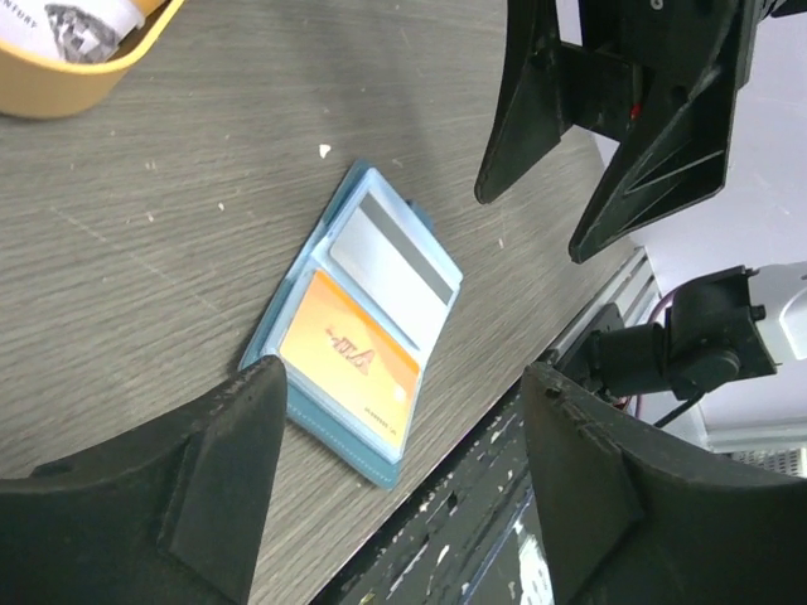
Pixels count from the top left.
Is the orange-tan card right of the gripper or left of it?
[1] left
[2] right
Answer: 1
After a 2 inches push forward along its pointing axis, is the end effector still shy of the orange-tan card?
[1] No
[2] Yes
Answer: 2
